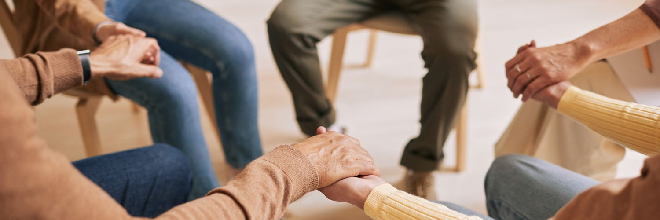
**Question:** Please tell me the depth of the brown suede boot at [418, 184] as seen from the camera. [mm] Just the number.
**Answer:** 1892

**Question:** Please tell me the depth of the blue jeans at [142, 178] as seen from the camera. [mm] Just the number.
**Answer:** 1330

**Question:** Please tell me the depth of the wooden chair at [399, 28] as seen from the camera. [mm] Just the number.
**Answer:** 1887

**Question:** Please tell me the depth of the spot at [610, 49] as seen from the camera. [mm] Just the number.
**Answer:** 1452

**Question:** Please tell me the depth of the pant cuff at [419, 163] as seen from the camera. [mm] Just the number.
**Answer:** 1851

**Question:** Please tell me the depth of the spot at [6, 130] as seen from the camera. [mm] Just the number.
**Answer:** 807

